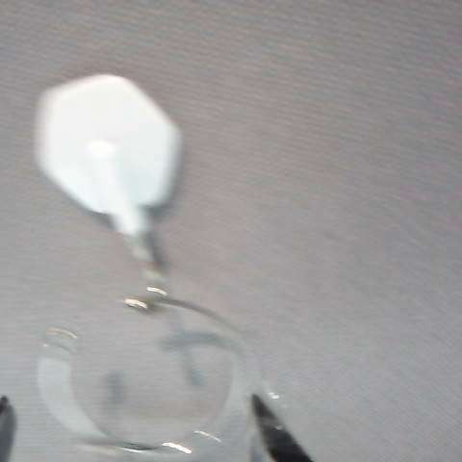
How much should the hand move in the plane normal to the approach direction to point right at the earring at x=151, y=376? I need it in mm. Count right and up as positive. [2, -23]
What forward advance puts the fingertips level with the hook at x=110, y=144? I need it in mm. 33
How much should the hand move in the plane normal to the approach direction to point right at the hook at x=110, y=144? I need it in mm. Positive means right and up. [-7, 46]
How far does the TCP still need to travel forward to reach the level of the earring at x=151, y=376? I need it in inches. 1.0
